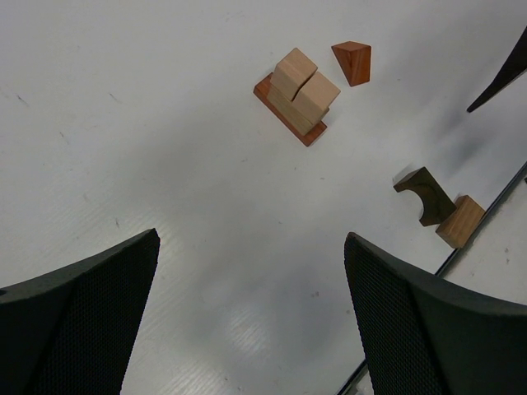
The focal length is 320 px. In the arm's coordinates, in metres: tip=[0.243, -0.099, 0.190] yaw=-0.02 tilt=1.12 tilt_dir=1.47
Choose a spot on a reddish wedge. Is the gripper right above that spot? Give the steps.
Reddish wedge: pixel (352, 62)
Where the gripper would land: (226, 257)
Offset right in the image ≈ 0.137 m
Offset up in the image ≈ 0.231 m
Image right, in the arm's axes = (cos(yaw), sin(yaw)) = (cos(-0.02), sin(-0.02)) = (1.000, -0.020)
Image up, in the arm's axes = (-sin(yaw), cos(yaw)) = (0.020, 1.000)
Move = offset right × image right + offset up × image up = 0.137 × (1.000, -0.020) + 0.231 × (0.020, 1.000) = (0.142, 0.228) m
New position = tip + move = (0.243, -0.099) + (0.142, 0.228) = (0.385, 0.129) m
Distance to move = √(0.142² + 0.228²) = 0.269 m
Lined up (within 0.02 m)? 0.269 ≥ 0.02, so no
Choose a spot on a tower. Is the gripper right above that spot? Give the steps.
Tower: pixel (303, 97)
Where the gripper would land: (226, 257)
Offset right in the image ≈ 0.062 m
Offset up in the image ≈ 0.147 m
Image right, in the arm's axes = (cos(yaw), sin(yaw)) = (cos(-0.02), sin(-0.02)) = (1.000, -0.020)
Image up, in the arm's axes = (-sin(yaw), cos(yaw)) = (0.020, 1.000)
Move = offset right × image right + offset up × image up = 0.062 × (1.000, -0.020) + 0.147 × (0.020, 1.000) = (0.065, 0.146) m
New position = tip + move = (0.243, -0.099) + (0.065, 0.146) = (0.308, 0.047) m
Distance to move = √(0.065² + 0.146²) = 0.160 m
Lined up (within 0.02 m)? 0.160 ≥ 0.02, so no
